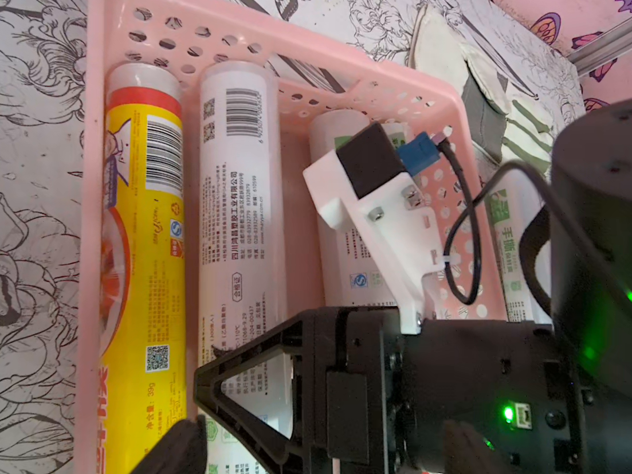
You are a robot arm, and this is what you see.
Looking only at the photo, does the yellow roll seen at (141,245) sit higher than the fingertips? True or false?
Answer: true
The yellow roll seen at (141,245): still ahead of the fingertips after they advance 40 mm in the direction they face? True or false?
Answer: true
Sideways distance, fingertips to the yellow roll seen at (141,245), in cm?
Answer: 9.1 cm left
